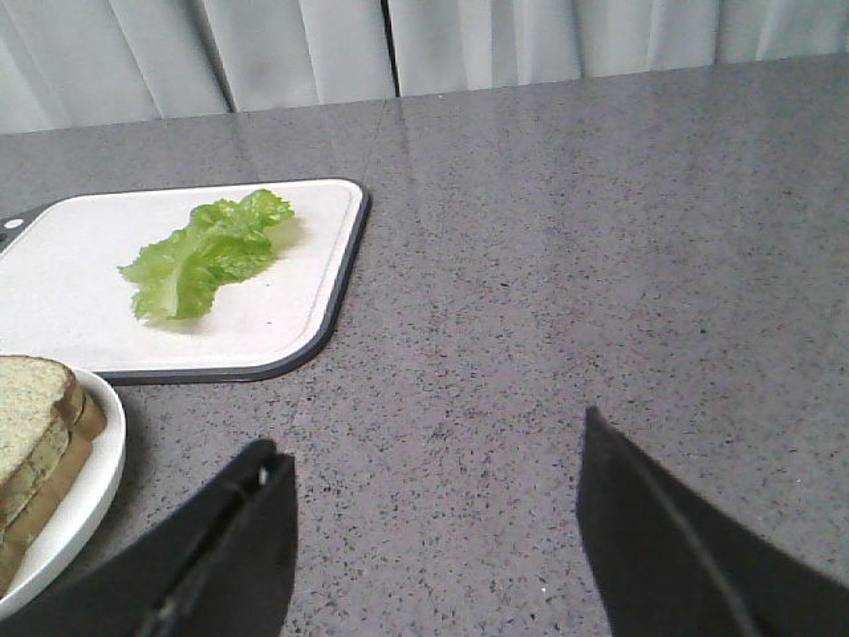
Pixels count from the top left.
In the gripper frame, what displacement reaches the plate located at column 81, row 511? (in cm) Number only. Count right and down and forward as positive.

[-17.4, 14.2, 17.3]

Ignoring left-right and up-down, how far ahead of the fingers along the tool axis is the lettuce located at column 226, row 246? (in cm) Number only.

36.8

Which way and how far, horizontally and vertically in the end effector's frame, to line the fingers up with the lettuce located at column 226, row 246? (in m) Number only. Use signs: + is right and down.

[-0.149, 0.059]

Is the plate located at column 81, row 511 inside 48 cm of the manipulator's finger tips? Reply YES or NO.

YES

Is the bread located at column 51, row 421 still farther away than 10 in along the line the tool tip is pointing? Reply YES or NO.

NO

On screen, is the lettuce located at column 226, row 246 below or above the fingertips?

above

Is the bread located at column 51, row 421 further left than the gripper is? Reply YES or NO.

YES

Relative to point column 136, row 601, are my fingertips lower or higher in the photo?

higher

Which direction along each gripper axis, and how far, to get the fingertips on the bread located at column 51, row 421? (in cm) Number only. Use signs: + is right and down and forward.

[-19.2, 10.3, 19.4]

